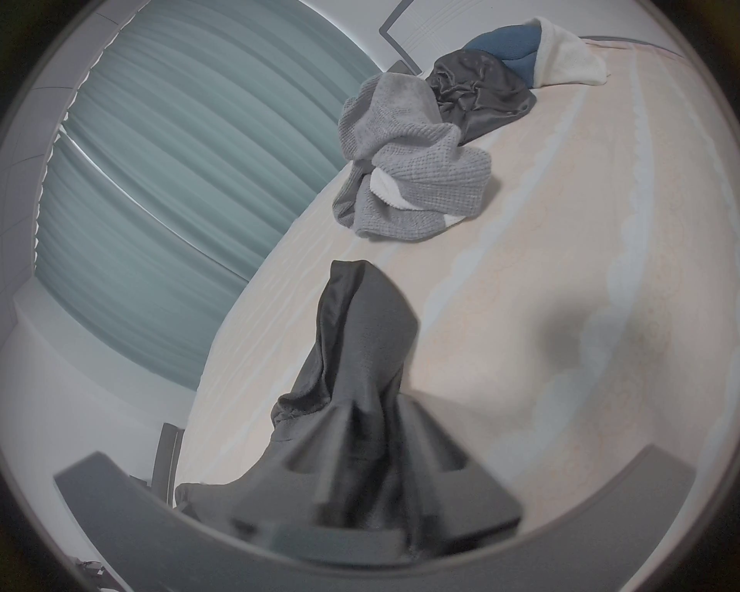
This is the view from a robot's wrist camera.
The point at (485, 223) is at a depth of 0.11 meters.
The point at (320, 261) sits 0.28 meters from the camera.
The distance between the lens and the point at (424, 173) is 0.11 meters.
The image puts the point at (365, 334) at a depth of 0.11 meters.
How much farther the point at (284, 215) is than the point at (422, 298) from the camera: 1.05 meters.
Relative to the camera, the point at (473, 368) sits at a depth of 0.08 meters.
